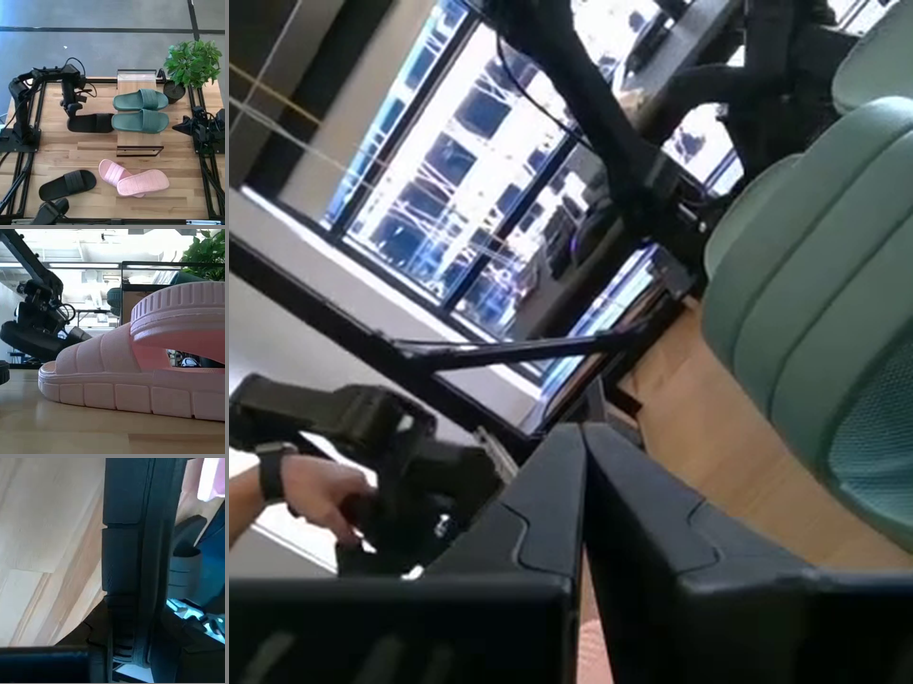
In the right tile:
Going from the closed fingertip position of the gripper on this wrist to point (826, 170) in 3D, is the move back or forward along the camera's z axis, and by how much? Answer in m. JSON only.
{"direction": "forward", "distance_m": 0.085}

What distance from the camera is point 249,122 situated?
10.398 ft

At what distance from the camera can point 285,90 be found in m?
3.128

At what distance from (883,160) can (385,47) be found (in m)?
3.453

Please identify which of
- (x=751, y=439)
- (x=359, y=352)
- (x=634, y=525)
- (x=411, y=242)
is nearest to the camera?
(x=634, y=525)

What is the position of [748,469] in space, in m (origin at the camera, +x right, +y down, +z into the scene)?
(0.069, 0.051, 0.248)

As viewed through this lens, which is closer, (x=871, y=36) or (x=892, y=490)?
(x=892, y=490)

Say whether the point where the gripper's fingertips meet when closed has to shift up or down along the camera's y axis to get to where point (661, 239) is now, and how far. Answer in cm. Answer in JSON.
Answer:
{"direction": "up", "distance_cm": 14.5}

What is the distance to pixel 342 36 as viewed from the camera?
308.2 cm

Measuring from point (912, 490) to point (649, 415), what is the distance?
188 mm

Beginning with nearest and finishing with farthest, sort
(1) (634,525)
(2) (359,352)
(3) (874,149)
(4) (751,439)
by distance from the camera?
(1) (634,525) → (3) (874,149) → (4) (751,439) → (2) (359,352)

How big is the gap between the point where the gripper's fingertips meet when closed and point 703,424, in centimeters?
19.7

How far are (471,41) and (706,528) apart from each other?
345.5cm

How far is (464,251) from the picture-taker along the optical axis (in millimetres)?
3581

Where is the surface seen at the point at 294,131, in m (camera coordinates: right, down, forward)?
(-1.499, -1.136, 3.233)

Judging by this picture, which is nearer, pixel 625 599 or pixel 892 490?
pixel 625 599

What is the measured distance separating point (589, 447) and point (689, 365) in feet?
0.849

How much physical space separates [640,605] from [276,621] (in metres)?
0.046

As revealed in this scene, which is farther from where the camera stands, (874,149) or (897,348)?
(874,149)

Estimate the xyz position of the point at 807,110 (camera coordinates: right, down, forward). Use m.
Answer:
(0.193, -0.190, 0.521)

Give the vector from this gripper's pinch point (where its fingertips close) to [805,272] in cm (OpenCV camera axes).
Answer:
(6.6, -3.9, 7.8)

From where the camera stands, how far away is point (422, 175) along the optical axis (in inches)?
133.34

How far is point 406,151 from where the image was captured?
3.323 m

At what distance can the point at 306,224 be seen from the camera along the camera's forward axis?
344.1 centimetres

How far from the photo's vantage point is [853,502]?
17.0 centimetres

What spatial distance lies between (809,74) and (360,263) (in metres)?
3.325

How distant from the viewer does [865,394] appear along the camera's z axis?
6.83 inches
